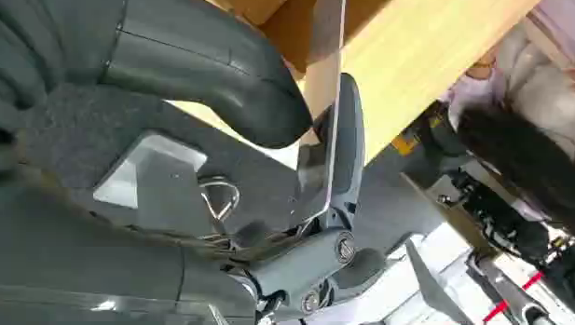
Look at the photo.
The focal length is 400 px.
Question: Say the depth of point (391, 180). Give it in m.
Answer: 2.61 meters

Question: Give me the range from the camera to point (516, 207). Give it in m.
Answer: 1.75 meters

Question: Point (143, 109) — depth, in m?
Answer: 1.28 meters

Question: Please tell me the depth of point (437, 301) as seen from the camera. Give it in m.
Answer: 3.22 meters

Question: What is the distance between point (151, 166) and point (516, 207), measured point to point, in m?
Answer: 1.54 meters

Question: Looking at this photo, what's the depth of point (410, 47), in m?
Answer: 0.49 meters

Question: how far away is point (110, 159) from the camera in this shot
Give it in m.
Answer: 1.34 meters

